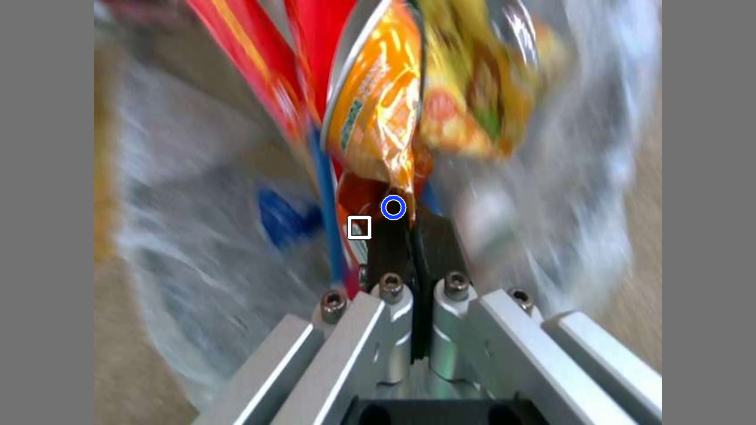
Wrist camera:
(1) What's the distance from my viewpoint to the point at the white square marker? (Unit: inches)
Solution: About 5.1 in.
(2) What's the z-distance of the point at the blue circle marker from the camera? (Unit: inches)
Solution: About 4.8 in.
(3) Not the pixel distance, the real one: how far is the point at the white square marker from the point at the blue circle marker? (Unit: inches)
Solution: About 0.7 in.
